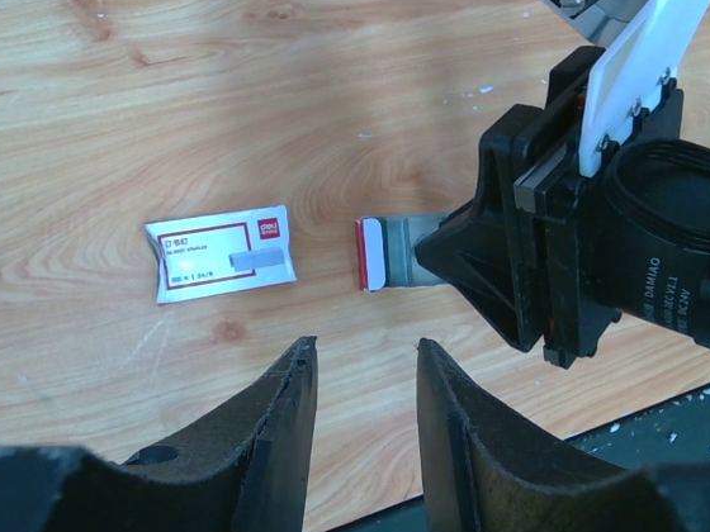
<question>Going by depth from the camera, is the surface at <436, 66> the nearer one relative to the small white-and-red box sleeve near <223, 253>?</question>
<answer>No</answer>
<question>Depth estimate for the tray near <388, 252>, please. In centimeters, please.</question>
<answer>29.3</answer>
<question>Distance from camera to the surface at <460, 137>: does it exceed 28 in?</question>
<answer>No</answer>
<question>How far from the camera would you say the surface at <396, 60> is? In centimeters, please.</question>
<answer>30.4</answer>
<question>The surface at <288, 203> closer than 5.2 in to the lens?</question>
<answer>No</answer>
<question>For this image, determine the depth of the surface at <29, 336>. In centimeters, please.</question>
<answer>25.8</answer>
